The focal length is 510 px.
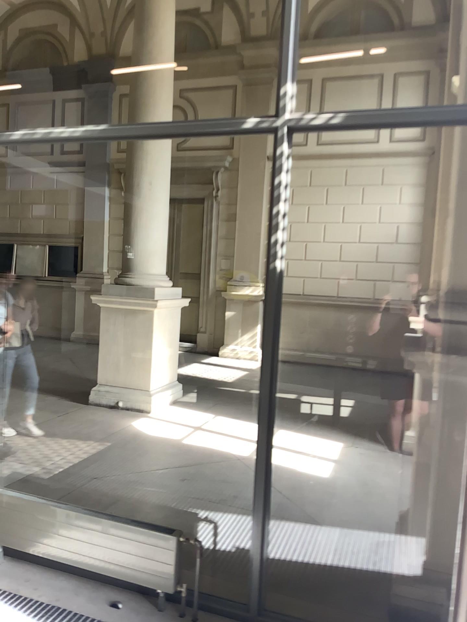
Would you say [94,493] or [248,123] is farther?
[94,493]

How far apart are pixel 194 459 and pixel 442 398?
2.62 meters

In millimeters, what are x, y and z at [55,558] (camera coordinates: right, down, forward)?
(-923, 1333, 2682)

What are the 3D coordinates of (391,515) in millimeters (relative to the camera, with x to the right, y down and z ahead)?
(1129, 1499, 3643)

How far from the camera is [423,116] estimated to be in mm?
2113

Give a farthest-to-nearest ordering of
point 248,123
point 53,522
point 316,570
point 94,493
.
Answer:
point 94,493 → point 316,570 → point 53,522 → point 248,123

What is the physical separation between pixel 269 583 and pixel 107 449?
7.53 feet

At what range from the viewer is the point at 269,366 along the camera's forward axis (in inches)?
91.9

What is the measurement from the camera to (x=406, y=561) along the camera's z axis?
2.61 meters

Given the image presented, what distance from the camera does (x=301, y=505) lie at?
3.70m

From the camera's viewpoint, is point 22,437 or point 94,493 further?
point 22,437

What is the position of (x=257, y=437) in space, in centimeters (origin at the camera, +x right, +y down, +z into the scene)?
(12, 62, 237)

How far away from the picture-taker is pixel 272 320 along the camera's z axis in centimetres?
234

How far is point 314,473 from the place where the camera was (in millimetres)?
4293

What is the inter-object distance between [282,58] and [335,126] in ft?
1.41

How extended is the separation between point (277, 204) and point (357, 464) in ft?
10.1

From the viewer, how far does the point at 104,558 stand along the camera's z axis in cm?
255

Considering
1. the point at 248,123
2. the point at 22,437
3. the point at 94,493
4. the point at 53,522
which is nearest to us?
the point at 248,123

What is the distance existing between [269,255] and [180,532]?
6.21 ft

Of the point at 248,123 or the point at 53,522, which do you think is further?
the point at 53,522

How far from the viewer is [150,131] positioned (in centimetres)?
254

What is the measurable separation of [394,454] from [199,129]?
3.65 meters

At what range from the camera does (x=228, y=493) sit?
151 inches
